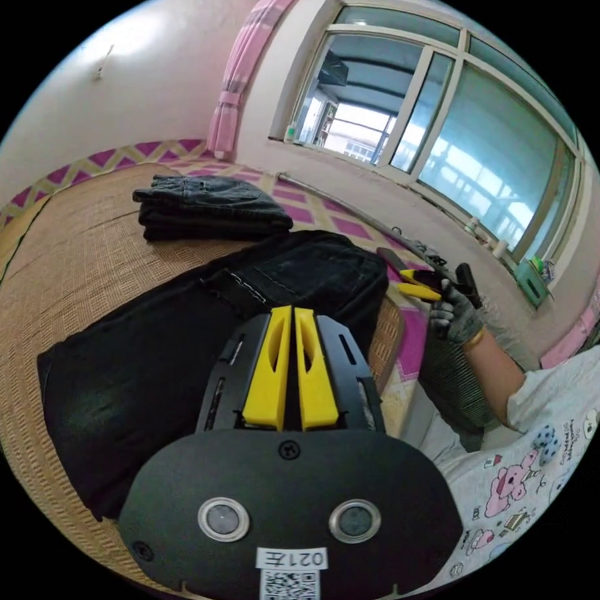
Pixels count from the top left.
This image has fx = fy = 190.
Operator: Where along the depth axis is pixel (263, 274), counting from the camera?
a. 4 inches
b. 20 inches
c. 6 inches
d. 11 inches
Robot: d. 11 inches
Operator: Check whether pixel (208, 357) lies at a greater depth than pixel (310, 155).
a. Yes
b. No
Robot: b. No
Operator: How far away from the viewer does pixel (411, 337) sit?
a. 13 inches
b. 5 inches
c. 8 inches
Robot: a. 13 inches
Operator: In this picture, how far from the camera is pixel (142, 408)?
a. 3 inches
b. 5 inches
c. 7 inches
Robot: b. 5 inches
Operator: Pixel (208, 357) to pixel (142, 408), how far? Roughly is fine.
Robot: 3 inches.
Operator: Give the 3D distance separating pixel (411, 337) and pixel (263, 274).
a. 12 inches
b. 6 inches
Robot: a. 12 inches
